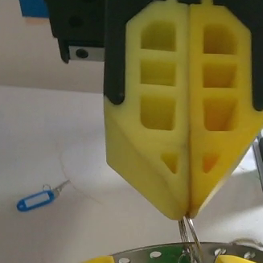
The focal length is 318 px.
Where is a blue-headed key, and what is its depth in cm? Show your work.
Location: (35, 201)
Edges: (19, 210), (69, 181)
Apparent size = √((69 - 19)² + (210 - 181)²) = 58 px
Real size ≈ 7.6 cm
Depth = focal length × real size / apparent size = 318 × 7.6 / 58 = 41.7 cm
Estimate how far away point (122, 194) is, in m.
0.437
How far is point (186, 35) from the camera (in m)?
0.095
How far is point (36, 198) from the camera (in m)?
0.421
